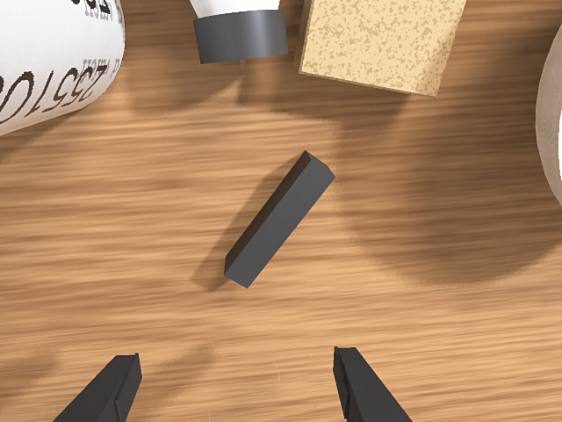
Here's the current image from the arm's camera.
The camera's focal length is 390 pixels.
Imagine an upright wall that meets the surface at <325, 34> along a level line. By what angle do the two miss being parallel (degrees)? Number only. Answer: 90
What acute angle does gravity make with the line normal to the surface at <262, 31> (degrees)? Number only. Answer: 26
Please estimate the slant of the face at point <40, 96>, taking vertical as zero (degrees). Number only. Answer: 0
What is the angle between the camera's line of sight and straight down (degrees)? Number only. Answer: 23
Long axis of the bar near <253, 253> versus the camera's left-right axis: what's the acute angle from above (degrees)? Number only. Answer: 54
